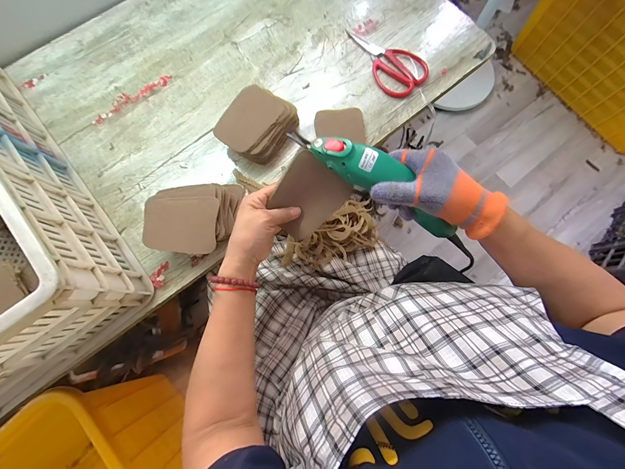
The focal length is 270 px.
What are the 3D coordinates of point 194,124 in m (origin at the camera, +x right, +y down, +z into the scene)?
(-0.228, -0.211, 0.514)

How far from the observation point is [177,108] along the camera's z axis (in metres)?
0.526

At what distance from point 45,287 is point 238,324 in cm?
18.7

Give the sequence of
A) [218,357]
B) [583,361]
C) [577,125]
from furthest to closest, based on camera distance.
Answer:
1. [577,125]
2. [218,357]
3. [583,361]

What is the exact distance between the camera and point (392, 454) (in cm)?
17.2

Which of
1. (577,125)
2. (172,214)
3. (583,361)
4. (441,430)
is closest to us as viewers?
(441,430)

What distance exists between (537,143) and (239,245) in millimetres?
1312

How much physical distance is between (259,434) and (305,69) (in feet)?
2.005

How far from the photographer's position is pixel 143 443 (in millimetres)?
642

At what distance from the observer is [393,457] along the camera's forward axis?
17.0 cm

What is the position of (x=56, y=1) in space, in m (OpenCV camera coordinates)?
(-0.546, -0.498, 0.570)

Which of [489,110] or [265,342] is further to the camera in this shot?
[489,110]

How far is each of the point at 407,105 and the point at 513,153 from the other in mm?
857

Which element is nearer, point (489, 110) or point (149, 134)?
point (149, 134)

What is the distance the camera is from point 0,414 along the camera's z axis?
1.299 feet

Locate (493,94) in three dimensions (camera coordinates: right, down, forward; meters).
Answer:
(0.794, -0.616, 1.172)

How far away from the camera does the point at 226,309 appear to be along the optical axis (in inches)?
12.55

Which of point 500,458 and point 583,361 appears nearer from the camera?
point 500,458

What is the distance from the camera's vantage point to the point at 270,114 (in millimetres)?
457

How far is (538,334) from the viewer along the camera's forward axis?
0.225m

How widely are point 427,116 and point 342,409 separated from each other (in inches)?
48.50

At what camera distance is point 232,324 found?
318 mm

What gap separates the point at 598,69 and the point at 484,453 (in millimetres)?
1449
